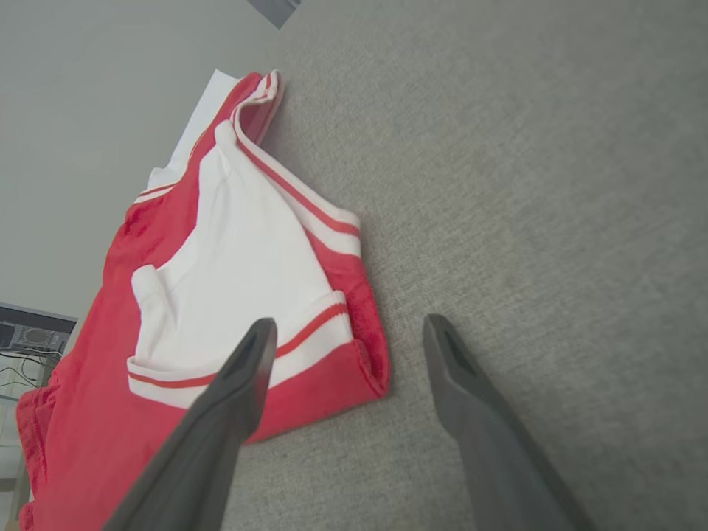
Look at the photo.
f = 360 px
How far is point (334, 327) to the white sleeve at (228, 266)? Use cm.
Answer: 7.0 cm
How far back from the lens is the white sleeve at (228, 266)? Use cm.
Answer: 15.7 cm
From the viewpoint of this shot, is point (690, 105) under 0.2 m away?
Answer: yes
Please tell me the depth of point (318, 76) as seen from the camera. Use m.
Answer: 0.189 m
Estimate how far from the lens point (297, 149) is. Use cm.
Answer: 17.6 cm
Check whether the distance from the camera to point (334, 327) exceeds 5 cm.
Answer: yes
